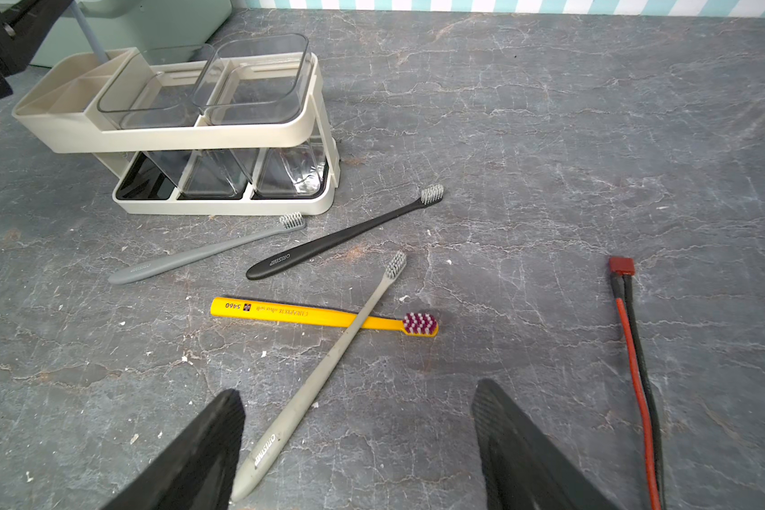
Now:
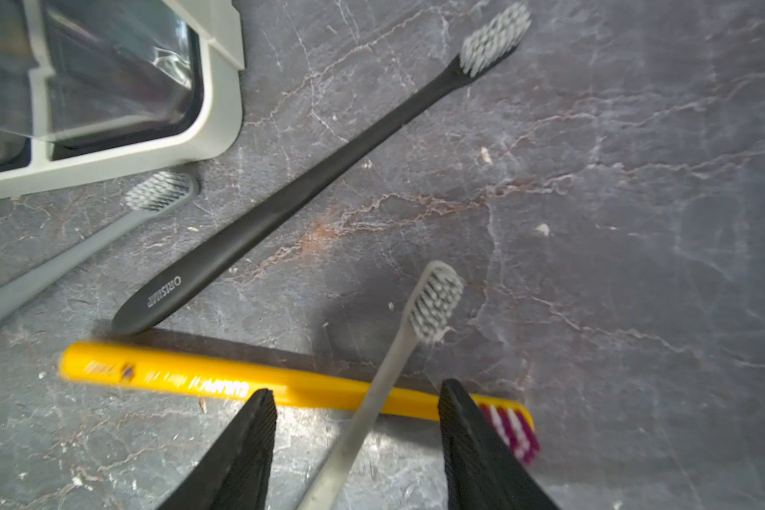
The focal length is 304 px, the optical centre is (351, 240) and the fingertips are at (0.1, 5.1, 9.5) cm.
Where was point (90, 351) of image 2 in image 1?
[229, 298]
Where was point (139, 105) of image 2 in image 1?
[294, 188]
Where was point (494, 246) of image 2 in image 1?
[429, 265]
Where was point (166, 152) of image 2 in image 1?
[300, 206]
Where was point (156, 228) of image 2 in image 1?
[279, 238]
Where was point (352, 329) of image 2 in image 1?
[363, 292]
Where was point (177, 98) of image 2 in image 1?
[312, 188]
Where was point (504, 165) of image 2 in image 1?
[435, 237]
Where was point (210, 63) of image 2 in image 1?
[329, 180]
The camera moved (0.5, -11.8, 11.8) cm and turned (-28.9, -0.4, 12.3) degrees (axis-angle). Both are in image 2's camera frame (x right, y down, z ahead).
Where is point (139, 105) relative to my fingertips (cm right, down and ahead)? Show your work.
In image 1: (294, 188)
Lens distortion: small
Without the rotation = (294, 188) rotated by (28.9, 0.4, -12.3) degrees = (251, 18)
Shift in x = 251 - 139 = 112 px
Pixels from centre = 251 - 351 = -100 px
Depth = (focal length * move right - pixels from centre * move ahead) / shift = (304 * 0.5 - (-100) * 11.8) / 112 = (152 - (-1180)) / 112 = 1332 / 112 = 11.9 cm
Right of the camera ~ -8.3 cm
Down from the camera ~ -4.9 cm
From the fingertips = (right, down, depth) - fingertips = (-8.3, -4.9, 11.9) - (0.1, 5.1, 9.5) = (-8.4, -10.0, 2.4) cm
Between the fingers? no
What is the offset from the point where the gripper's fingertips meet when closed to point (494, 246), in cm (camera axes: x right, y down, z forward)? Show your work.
In image 1: (429, 265)
Lens distortion: small
Without the rotation = (429, 265) rotated by (28.9, 0.4, -12.3) degrees = (426, 84)
Shift in y = 84 - 246 = -162 px
Pixels from centre = 84 - 240 = -156 px
Depth = (focal length * move down - pixels from centre * move ahead) / shift = (304 * (-11.8) - (-156) * 11.8) / (-162) = (-3587.2 - (-1840.8)) / (-162) = -1746.4 / (-162) = 10.8 cm
Right of the camera = (x - centre x) * depth / focal length = (494 - 351) * 10.8 / 304 = 5.1 cm
Down from the camera = (y - centre y) * depth / focal length = (246 - 240) * 10.8 / 304 = 0.2 cm
From the fingertips = (right, down, depth) - fingertips = (5.1, 0.2, 10.8) - (0.1, 5.1, 9.5) = (5.0, -4.9, 1.3) cm
Between the fingers? no
